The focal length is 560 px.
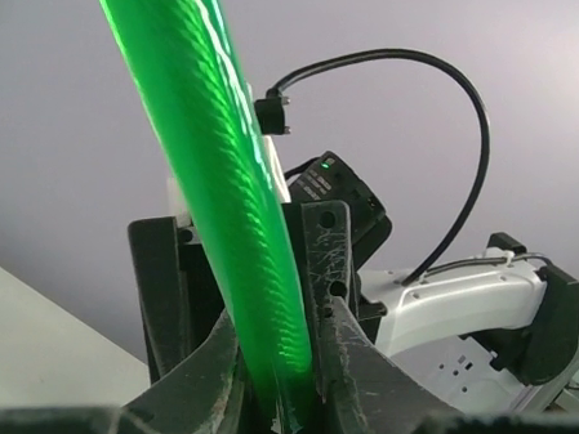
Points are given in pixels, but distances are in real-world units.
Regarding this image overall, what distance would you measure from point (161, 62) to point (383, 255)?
31.51 inches

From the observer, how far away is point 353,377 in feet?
0.288

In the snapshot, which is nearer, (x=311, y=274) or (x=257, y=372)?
(x=257, y=372)

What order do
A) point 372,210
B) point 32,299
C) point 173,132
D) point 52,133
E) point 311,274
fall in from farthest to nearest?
point 52,133 → point 32,299 → point 372,210 → point 311,274 → point 173,132

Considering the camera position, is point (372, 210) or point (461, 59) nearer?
point (372, 210)

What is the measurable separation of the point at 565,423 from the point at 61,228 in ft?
2.971

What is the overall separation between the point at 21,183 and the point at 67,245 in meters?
0.116

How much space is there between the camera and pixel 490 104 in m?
0.810

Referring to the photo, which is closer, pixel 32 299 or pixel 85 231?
pixel 32 299

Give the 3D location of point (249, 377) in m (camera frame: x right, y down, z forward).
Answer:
(-0.007, 0.028, 0.094)

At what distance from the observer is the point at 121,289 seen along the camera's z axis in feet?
2.852

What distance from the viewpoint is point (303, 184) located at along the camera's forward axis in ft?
1.122

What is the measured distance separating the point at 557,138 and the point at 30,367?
78.0 centimetres

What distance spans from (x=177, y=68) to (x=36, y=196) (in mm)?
874

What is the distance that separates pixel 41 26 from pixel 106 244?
332mm

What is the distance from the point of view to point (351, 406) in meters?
0.076

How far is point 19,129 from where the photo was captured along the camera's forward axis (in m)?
0.843

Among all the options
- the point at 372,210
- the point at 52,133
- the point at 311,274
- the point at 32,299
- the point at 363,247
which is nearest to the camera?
the point at 311,274

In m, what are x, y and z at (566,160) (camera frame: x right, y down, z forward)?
(0.411, -0.084, 0.816)

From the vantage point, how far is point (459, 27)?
0.798 metres

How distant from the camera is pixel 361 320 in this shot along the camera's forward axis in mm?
377

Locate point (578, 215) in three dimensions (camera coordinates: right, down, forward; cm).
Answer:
(43.6, -0.1, 82.6)

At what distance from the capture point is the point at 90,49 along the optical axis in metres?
0.823
